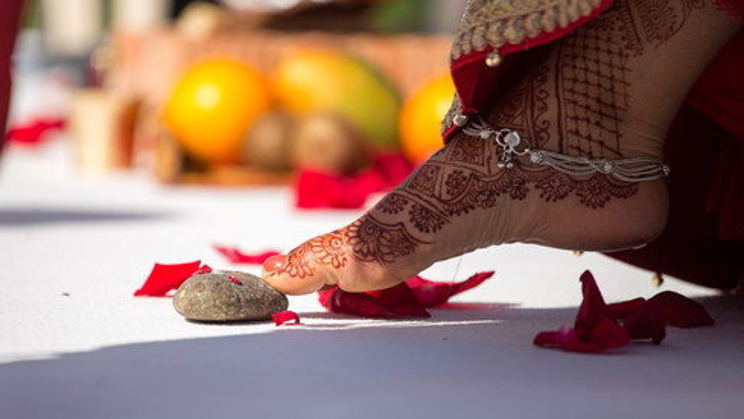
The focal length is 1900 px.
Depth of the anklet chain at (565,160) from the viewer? 87cm
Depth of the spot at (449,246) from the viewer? 86cm
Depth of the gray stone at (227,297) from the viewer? 86cm
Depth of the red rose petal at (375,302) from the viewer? 90cm
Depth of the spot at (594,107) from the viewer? 87cm
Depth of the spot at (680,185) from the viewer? 93cm
